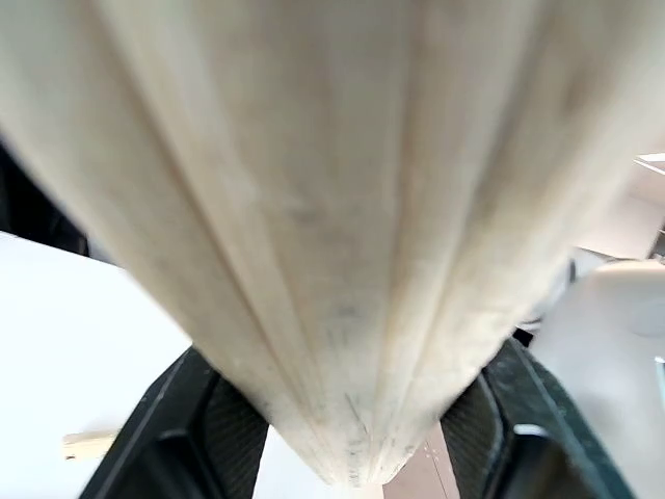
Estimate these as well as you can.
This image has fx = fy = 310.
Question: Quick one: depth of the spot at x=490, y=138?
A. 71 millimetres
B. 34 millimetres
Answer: B. 34 millimetres

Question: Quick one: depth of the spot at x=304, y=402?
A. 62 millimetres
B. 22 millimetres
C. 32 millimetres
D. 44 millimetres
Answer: A. 62 millimetres

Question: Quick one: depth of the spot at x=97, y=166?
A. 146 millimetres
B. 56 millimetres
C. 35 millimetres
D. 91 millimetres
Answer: C. 35 millimetres

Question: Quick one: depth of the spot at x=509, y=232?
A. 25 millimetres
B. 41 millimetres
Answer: B. 41 millimetres

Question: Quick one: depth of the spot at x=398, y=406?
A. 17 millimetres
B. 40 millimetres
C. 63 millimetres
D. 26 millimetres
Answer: C. 63 millimetres

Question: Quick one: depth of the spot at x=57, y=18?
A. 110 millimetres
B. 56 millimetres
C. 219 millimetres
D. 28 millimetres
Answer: D. 28 millimetres

